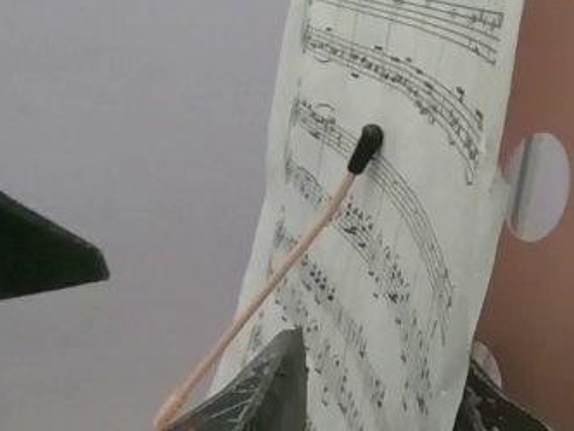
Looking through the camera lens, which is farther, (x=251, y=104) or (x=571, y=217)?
(x=251, y=104)

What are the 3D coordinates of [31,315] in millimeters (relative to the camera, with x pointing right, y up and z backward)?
(-227, -91, -706)

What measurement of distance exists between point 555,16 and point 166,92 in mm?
570

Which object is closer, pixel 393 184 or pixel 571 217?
pixel 571 217

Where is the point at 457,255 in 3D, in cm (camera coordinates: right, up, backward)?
(3.3, -0.8, -14.0)

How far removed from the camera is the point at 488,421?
0.093 m

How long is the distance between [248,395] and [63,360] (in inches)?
26.31

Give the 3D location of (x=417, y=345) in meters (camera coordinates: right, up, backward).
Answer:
(0.027, -0.027, -0.152)

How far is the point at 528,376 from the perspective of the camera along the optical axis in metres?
0.124

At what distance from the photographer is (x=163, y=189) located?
705mm

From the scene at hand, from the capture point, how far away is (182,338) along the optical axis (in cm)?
76.7

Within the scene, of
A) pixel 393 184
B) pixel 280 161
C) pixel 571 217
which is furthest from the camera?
pixel 280 161

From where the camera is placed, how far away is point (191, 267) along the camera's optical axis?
0.743 m

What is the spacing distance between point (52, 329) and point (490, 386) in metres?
0.663

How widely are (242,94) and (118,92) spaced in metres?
0.109

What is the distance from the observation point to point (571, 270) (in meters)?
0.117

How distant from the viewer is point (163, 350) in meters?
0.764

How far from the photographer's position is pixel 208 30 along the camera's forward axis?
2.185 ft

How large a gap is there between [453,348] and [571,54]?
0.055 meters

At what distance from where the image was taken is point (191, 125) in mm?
692

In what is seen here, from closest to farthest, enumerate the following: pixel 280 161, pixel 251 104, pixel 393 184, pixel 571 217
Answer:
pixel 571 217
pixel 393 184
pixel 280 161
pixel 251 104

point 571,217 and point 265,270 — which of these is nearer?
point 571,217

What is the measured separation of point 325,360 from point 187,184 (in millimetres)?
517
